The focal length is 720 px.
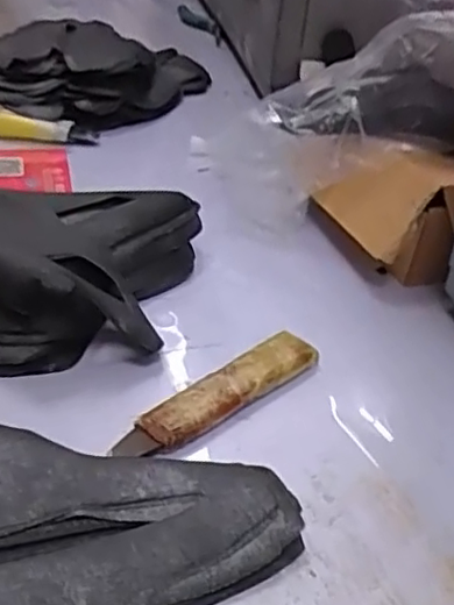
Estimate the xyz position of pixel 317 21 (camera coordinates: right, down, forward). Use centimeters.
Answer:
(10.0, -31.2, 90.0)

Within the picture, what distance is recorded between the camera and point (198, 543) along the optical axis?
1.304 ft

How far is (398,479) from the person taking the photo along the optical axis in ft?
1.595

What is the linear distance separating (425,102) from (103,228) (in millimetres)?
314

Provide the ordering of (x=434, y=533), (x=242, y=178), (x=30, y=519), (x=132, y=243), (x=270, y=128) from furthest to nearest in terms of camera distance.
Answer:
(x=242, y=178)
(x=270, y=128)
(x=132, y=243)
(x=434, y=533)
(x=30, y=519)

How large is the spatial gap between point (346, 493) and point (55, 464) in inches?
7.53

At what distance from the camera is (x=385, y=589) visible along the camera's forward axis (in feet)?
1.344

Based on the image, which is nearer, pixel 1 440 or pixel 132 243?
pixel 1 440

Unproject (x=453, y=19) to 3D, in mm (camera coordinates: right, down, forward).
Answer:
(190, -233, 674)

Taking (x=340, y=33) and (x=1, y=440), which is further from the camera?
(x=340, y=33)

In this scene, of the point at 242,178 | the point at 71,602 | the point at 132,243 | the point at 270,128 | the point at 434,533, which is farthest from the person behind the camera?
the point at 242,178

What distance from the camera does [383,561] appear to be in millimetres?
428

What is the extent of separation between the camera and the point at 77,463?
44.2cm

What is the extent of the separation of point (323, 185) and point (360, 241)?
0.297ft

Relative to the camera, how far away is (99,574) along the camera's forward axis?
1.236 ft

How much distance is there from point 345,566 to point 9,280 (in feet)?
1.019

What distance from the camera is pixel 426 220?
0.647 metres

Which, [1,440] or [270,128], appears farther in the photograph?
[270,128]

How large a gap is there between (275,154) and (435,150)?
0.142m

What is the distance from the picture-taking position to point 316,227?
2.427ft

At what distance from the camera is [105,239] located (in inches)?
24.04

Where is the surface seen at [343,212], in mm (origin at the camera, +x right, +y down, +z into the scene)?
(105, -78, 689)

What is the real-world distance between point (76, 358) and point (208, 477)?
16.4cm
